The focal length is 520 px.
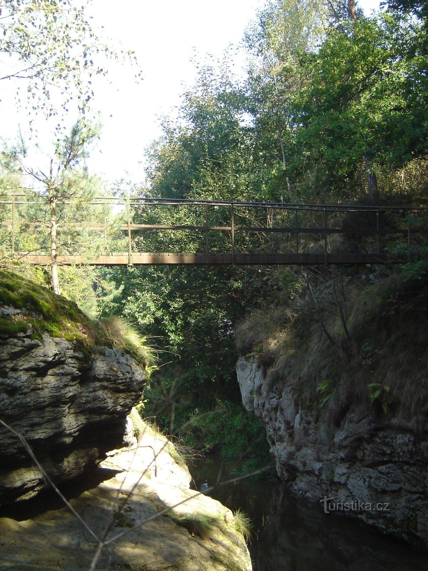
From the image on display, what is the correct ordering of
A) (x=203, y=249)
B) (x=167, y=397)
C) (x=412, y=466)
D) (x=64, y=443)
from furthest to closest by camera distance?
1. (x=203, y=249)
2. (x=412, y=466)
3. (x=64, y=443)
4. (x=167, y=397)

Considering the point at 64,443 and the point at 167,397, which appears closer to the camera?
the point at 167,397

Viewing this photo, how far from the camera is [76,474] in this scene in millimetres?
7199

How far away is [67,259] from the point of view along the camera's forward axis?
949 centimetres

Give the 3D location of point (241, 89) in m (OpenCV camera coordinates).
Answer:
(1.22, -8.67, 23.00)

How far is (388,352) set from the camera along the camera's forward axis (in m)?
10.5

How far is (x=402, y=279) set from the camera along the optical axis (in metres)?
10.6

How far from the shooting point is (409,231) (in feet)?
37.0

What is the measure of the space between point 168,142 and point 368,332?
1629 cm

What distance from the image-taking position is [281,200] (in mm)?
16547

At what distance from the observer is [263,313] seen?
1583 cm

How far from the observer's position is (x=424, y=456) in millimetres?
9000

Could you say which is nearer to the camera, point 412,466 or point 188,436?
point 412,466

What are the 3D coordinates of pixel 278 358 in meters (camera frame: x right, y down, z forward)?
(1.75, 1.98, 14.05)

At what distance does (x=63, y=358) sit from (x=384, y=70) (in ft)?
38.9

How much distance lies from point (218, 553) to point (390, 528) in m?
3.88

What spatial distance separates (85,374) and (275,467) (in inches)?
389

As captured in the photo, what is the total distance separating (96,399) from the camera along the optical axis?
6938 mm

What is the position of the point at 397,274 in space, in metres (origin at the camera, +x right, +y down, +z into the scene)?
(4.04, -0.25, 11.50)

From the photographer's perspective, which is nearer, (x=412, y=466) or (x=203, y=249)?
(x=412, y=466)

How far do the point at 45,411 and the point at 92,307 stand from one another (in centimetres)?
974

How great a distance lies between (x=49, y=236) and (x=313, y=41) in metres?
18.8

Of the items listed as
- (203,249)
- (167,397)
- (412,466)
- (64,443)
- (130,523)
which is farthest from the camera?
(203,249)
